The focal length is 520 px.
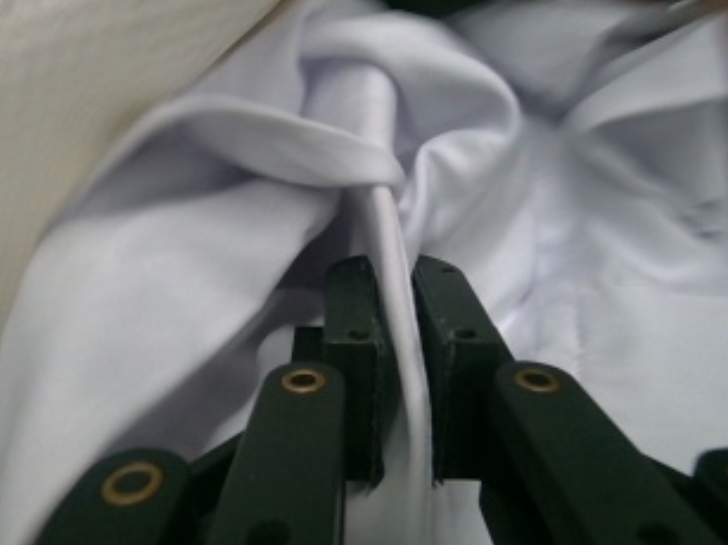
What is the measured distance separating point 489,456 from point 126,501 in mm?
51

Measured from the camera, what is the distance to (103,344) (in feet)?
0.298

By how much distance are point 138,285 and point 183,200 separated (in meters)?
0.020

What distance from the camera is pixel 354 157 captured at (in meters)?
0.095

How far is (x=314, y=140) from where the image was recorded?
95 millimetres

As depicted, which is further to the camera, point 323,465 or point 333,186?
point 333,186

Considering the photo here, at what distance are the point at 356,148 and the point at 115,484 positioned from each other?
66mm

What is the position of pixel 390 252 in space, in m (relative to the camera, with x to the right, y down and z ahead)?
(0.004, -0.004, 0.091)

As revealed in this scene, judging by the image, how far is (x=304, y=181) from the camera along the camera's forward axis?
0.322 feet

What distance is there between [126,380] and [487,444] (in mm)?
62

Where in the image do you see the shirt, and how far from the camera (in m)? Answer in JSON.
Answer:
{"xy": [226, 223], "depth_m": 0.100}

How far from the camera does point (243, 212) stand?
0.101 m

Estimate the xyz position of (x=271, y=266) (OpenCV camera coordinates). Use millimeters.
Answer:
(-18, -1, 97)

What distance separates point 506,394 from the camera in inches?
2.75

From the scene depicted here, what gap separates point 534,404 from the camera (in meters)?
0.068

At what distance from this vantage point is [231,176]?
0.345 ft

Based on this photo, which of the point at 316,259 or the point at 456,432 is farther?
the point at 316,259
